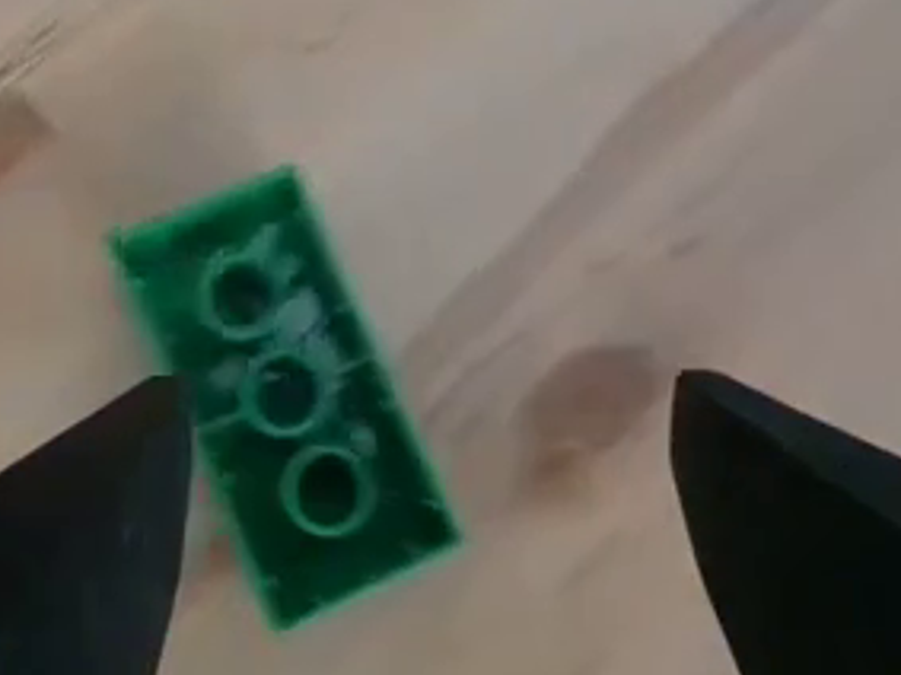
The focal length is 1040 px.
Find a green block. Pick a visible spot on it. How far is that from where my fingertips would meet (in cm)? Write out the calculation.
Where the fingertips would meet: at (445, 413), depth: about 10.9 cm
Green block: at (313, 460), depth: about 15.3 cm
Ahead = object depth - fingertip depth = 15.3 - 10.9 = 4.4 cm
Right of the fingertips: about -1.5 cm
Down from the fingertips: about 1.4 cm
Distance = sqrt(ahead^2 + right^2 + down^2) = sqrt(4.4^2 + (-1.5)^2 + 1.4^2) = 4.9 cm
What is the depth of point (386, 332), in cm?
18.2
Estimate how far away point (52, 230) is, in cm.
17.8
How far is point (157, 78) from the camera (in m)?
0.186
